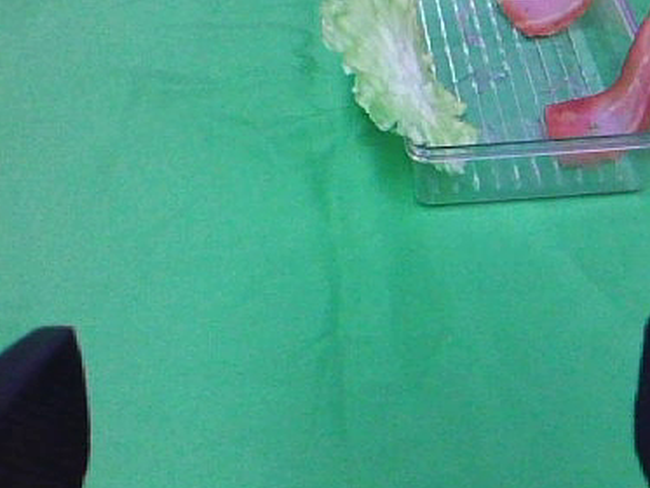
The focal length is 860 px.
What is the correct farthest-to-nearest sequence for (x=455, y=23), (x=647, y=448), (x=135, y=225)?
(x=455, y=23)
(x=135, y=225)
(x=647, y=448)

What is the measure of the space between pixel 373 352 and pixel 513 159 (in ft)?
0.394

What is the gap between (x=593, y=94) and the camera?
0.487m

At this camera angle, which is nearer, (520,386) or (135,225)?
(520,386)

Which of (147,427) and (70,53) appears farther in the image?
(70,53)

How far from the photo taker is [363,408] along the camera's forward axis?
1.267 ft

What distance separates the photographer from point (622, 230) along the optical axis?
432 mm

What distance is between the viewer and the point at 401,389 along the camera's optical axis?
390mm

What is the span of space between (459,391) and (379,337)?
4.4 centimetres

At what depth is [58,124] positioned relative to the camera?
19.47 inches

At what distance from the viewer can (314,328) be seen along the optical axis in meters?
0.410

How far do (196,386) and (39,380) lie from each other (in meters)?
0.295

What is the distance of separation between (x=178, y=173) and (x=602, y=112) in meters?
0.236

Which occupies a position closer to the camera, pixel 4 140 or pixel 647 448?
pixel 647 448

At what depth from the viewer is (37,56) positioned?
0.529 m

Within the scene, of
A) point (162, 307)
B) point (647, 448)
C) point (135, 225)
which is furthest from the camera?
point (135, 225)

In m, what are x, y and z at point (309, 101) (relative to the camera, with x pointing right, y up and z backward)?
(-0.009, 0.083, -0.496)

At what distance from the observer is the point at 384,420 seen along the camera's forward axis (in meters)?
0.383

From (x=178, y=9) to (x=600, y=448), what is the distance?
364mm

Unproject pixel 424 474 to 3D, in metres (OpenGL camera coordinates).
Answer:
(0.041, -0.095, -0.369)

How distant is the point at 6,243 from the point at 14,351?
1.180 feet

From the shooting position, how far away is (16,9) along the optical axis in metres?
0.556

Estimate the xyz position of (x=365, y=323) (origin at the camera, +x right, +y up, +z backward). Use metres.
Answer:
(0.019, -0.037, -0.410)
